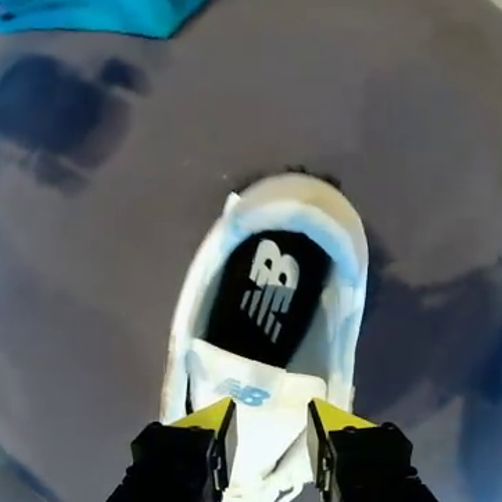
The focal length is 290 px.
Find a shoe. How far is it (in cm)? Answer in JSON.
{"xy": [268, 318], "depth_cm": 17.6}
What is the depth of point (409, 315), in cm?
22.0
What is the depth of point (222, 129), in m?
0.191
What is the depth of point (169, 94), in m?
0.184
